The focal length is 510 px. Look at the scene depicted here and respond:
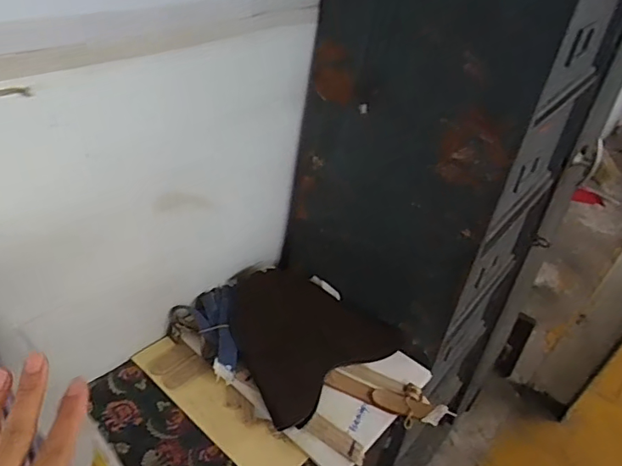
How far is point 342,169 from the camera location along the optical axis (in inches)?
31.22

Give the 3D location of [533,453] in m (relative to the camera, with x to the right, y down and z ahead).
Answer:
(0.681, 0.683, 1.631)

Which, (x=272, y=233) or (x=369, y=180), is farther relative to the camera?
(x=272, y=233)

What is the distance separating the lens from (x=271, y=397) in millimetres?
711

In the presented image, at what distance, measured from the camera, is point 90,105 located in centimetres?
59.6

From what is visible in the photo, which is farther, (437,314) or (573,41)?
(437,314)

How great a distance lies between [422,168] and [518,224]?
400 millimetres

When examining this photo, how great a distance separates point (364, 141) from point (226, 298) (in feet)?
1.129

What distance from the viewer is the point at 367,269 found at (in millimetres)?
851

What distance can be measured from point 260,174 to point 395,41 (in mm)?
278

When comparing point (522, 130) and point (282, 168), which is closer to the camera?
point (522, 130)

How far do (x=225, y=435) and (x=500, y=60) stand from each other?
60.0 centimetres

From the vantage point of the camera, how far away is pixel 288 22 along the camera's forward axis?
68.5 centimetres

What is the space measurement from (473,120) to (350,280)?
344 millimetres

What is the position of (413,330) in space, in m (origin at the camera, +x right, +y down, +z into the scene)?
(0.166, 0.159, 0.847)

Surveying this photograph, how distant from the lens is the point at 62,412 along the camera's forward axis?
0.288 metres

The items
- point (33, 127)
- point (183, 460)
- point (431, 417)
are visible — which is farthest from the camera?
point (431, 417)

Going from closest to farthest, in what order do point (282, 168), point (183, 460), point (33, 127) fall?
point (33, 127), point (183, 460), point (282, 168)

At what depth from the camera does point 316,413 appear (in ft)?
2.389

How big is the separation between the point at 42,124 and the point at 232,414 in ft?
1.515

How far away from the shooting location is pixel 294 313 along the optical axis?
0.858 meters

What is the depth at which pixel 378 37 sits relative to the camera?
25.98 inches

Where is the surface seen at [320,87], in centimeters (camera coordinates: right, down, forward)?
(1.2, -21.4, 75.4)
